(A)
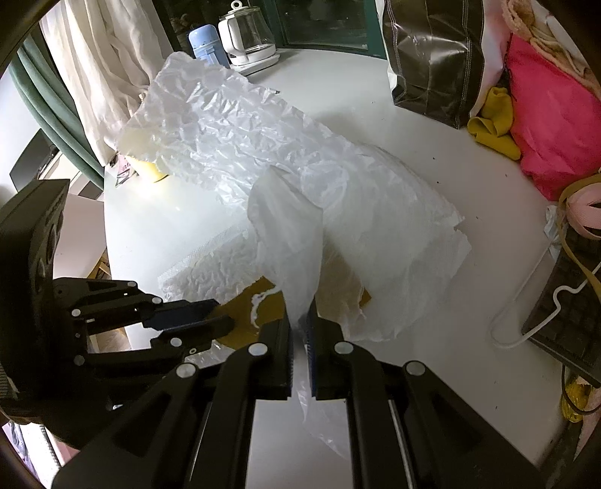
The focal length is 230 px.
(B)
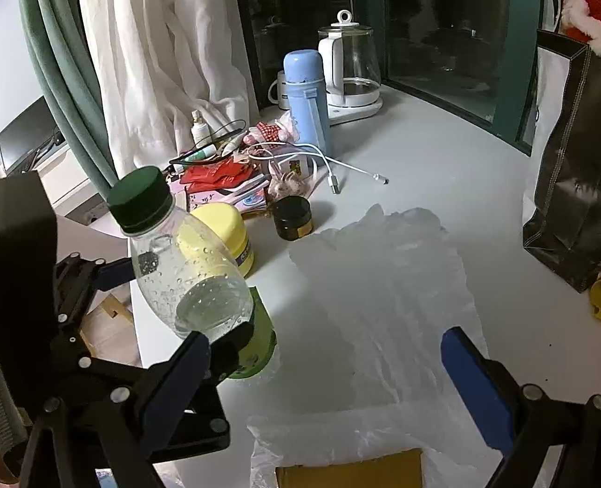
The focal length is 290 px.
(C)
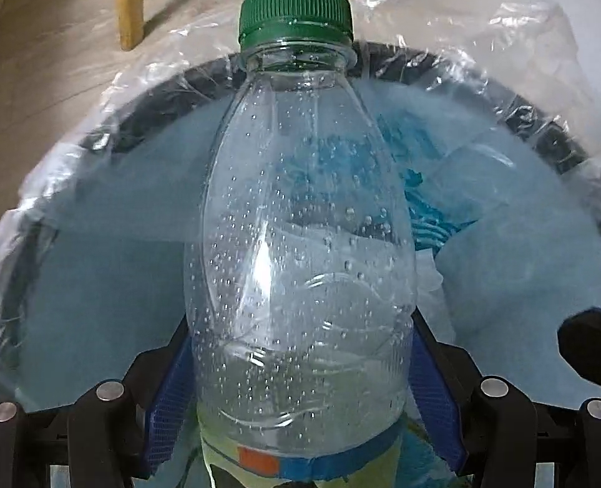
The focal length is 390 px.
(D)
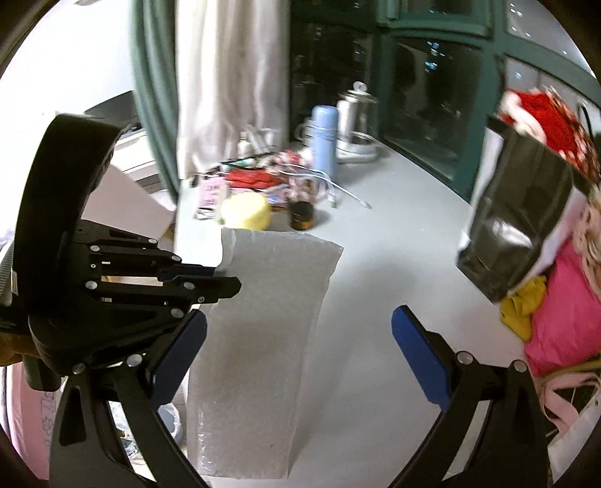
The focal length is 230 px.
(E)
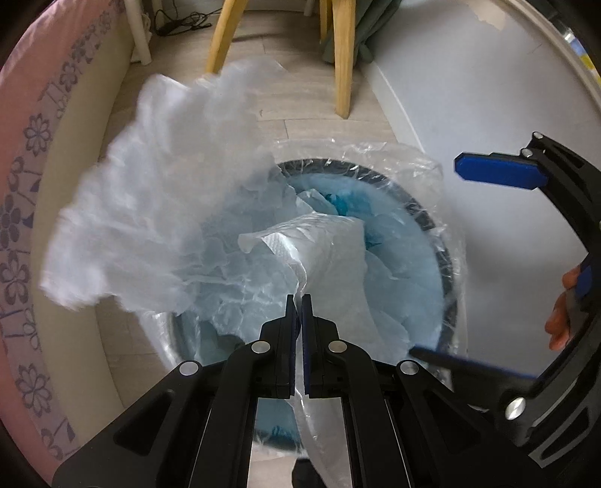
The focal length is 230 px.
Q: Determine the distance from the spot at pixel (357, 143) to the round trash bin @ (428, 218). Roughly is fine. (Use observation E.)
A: approximately 91 millimetres
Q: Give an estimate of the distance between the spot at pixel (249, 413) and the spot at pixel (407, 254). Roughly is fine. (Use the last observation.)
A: approximately 205 millimetres
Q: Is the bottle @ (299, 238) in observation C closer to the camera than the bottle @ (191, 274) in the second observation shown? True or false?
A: true
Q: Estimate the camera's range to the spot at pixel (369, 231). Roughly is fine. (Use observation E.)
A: approximately 238 millimetres
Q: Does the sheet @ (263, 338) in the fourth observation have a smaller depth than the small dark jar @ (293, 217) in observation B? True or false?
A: true
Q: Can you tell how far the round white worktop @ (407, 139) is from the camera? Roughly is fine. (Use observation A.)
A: approximately 268 millimetres
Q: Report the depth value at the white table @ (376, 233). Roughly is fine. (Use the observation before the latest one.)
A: approximately 454 millimetres
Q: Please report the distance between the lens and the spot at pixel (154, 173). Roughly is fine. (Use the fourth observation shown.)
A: approximately 780 millimetres
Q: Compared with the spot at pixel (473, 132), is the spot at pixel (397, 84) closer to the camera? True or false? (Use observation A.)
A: false
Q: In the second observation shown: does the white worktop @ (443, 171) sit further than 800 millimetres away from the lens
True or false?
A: false
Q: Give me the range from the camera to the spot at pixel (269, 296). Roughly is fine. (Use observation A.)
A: approximately 154 millimetres
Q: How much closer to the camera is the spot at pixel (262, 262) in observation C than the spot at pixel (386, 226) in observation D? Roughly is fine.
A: 390 millimetres
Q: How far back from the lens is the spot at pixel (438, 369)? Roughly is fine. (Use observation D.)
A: approximately 64 millimetres
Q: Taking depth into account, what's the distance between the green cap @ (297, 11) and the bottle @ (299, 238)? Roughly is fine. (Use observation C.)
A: approximately 56 millimetres
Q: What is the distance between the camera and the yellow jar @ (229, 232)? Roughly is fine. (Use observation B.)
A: approximately 304 millimetres
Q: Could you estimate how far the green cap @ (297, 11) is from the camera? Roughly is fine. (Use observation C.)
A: approximately 82 millimetres
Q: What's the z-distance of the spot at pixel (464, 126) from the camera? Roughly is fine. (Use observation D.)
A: approximately 506 millimetres
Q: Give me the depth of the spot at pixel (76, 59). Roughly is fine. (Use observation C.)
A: approximately 480 millimetres
